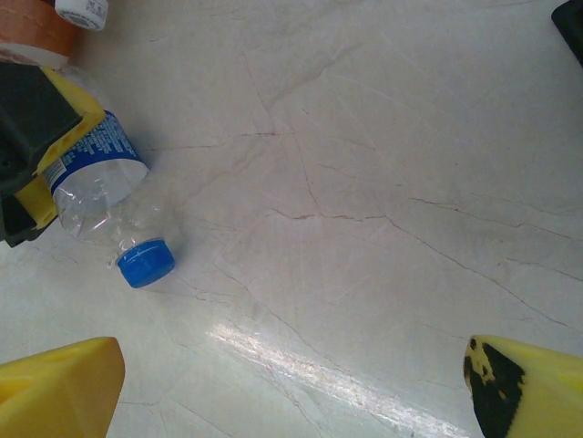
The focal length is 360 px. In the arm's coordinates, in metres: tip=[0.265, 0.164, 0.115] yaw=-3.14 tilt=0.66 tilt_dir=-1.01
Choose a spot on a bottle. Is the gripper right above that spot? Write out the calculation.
Bottle: at (106, 195)
Where the gripper would land: (368, 302)
Gap right in the picture ≈ -0.151 m
Gap up in the picture ≈ 0.062 m
Picture right, in the arm's axes = (cos(yaw), sin(yaw)) = (cos(-3.14), sin(-3.14)) = (-1.000, -0.002)
Picture up, in the arm's axes = (-sin(yaw), cos(yaw)) = (0.002, -1.000)
Move = gap right × picture right + gap up × picture up = -0.151 × (-1.000, -0.002) + 0.062 × (0.002, -1.000) = (0.151, -0.062) m
New position = tip + move = (0.265, 0.164) + (0.151, -0.062) = (0.416, 0.102) m
Distance to move = √(0.151² + (-0.062)²) = 0.163 m
Lined up (within 0.02 m)? 0.163 ≥ 0.02, so no
